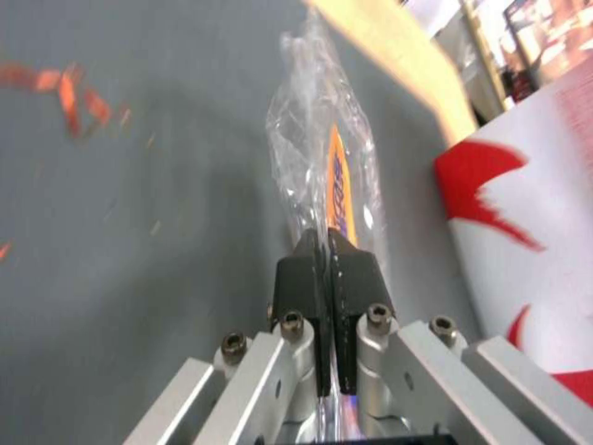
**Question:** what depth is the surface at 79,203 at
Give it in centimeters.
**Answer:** 13.0

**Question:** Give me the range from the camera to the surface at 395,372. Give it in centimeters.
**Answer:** 8.1

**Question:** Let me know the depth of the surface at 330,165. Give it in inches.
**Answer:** 5.6

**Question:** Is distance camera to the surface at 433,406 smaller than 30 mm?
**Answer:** No

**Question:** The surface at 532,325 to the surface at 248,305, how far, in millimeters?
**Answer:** 305

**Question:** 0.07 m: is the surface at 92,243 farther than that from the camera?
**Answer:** Yes

